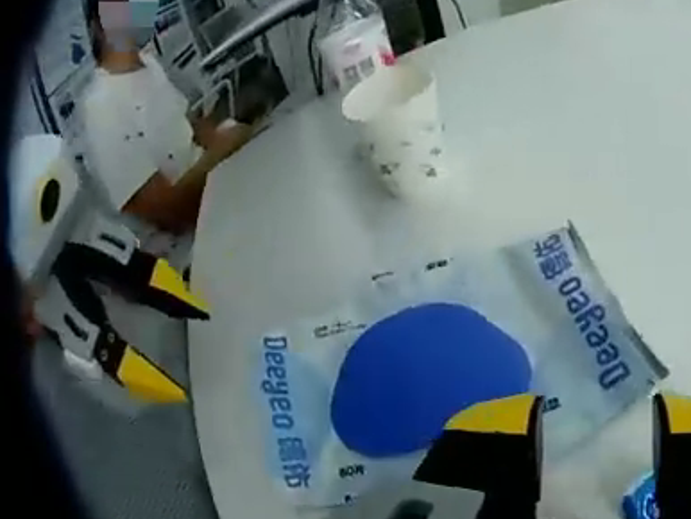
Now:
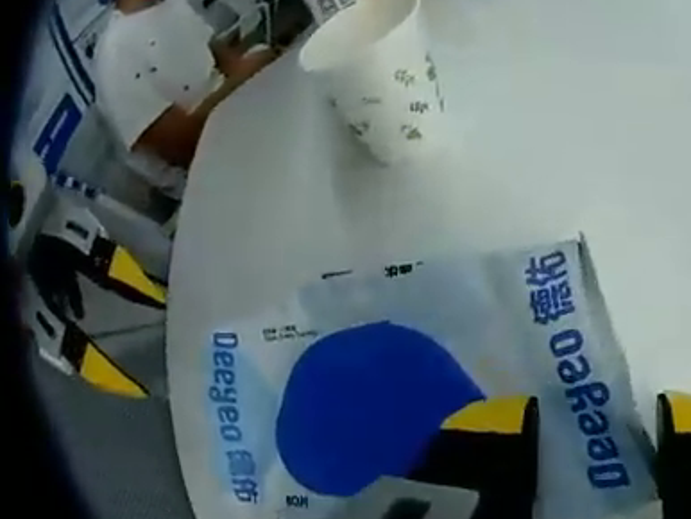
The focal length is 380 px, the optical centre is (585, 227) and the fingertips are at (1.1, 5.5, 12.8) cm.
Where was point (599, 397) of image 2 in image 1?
[599, 314]
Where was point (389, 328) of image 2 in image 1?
[432, 307]
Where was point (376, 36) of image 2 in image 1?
[412, 92]
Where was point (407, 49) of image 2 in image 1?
[429, 104]
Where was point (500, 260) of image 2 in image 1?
[513, 249]
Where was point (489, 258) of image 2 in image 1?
[504, 249]
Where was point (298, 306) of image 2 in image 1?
[347, 305]
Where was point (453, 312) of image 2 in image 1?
[482, 287]
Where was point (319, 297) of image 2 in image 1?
[367, 295]
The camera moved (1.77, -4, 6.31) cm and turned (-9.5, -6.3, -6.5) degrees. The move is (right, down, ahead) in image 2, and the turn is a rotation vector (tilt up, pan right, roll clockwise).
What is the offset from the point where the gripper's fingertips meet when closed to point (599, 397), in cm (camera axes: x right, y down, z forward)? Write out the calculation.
Match in image 1: (599, 314)
Lens distortion: small
With the camera's turn undone = (599, 314) rotated by (9.5, 6.3, 6.5) degrees = (634, 253)
Shift in y = 253 - 397 = -144 px
Pixels from centre = 253 - 227 = 26 px
Depth = (focal length · move down - pixels from centre · move ahead) / shift = (380 · (-4) - 26 · 6.31) / (-144) = (-1520 - 164.06) / (-144) = -1684.06 / (-144) = 11.7 cm
Right of the camera ≈ 0.5 cm
Down from the camera ≈ 5.6 cm
Offset = (right, down, depth) - fingertips = (0.5, 5.6, 11.7) - (1.1, 5.5, 12.8) = (-0.6, 0.1, -1.1) cm
Would closing now pinch that exact spot? yes
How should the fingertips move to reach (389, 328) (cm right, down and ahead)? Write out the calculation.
Match in image 1: (432, 307)
Lens distortion: too large to triangulate
Estimated depth ≈ 13.7 cm
Right of the camera ≈ -8.1 cm
Down from the camera ≈ 4.2 cm
Offset = (right, down, depth) - fingertips = (-8.1, 4.2, 13.7) - (1.1, 5.5, 12.8) = (-9.2, -1.3, 0.9) cm
Would closing now pinch that exact spot? no
